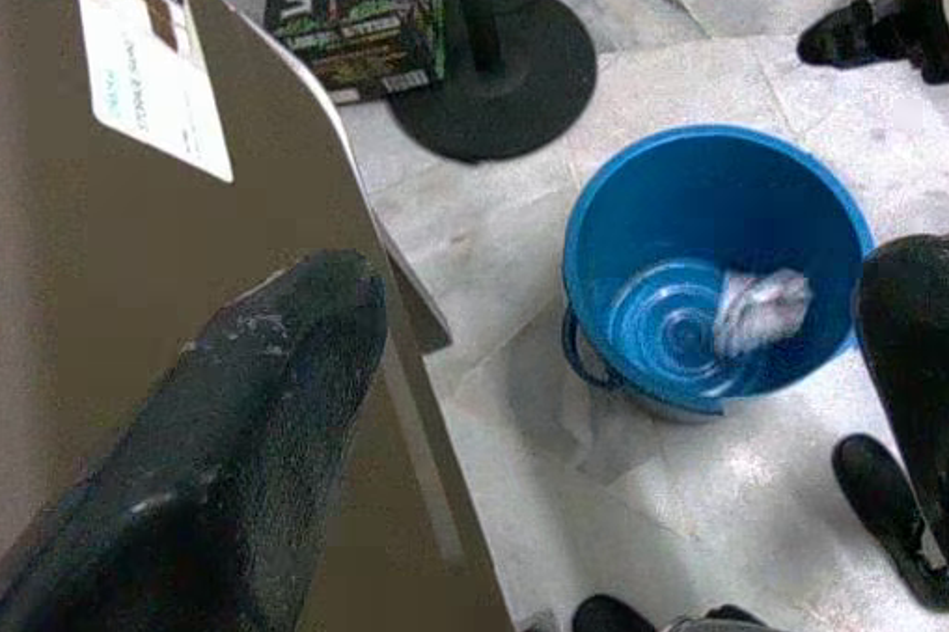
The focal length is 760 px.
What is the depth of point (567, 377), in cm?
85.3
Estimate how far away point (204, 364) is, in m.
0.066
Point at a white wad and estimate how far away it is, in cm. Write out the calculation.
Position in the image: (763, 304)
Endpoints: (760, 277), (762, 348)
Apparent span = √((762 − 760)² + (348 − 277)²) = 71 px
Actual span ≈ 7.3 cm
Depth = focal length × actual span ÷ apparent span = 760 × 7.3 ÷ 71 = 78.1 cm
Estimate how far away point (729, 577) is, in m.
0.764
